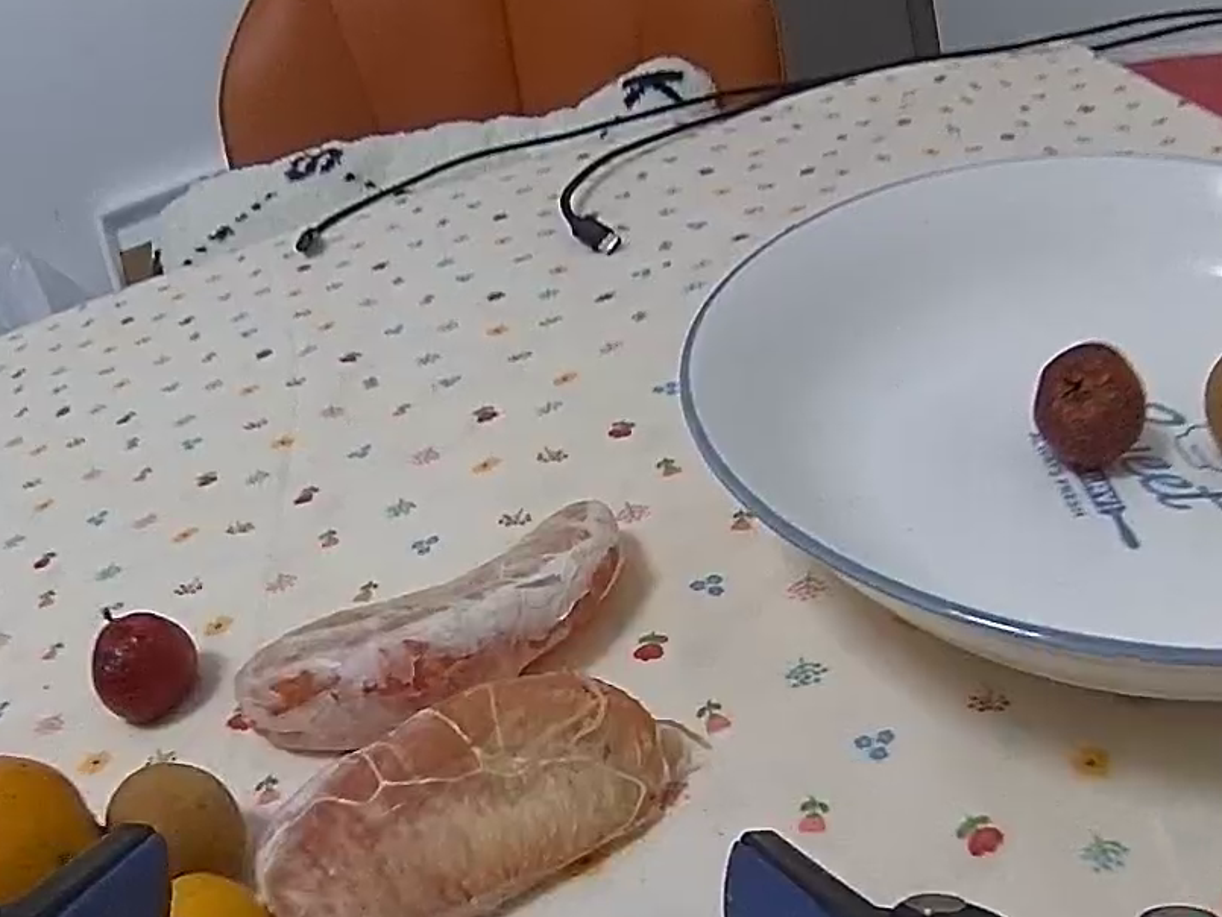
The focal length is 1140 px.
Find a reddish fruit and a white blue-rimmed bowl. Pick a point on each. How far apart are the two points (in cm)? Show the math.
Reddish fruit: at (146, 662), depth ≈ 24.9 cm
White blue-rimmed bowl: at (862, 368), depth ≈ 25.9 cm
Offset in the image plane ≈ 18.2 cm
Depth offset = 25.9 - 24.9 = 1.0 cm
Distance = √(offset in the image plane² + depth offset²) = √(18.2² + 1.0²) = 18.2 cm
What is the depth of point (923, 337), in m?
0.27
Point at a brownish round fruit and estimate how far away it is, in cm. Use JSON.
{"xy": [1090, 395], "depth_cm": 20.7}
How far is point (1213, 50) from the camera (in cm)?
43.7
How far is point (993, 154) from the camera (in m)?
0.39
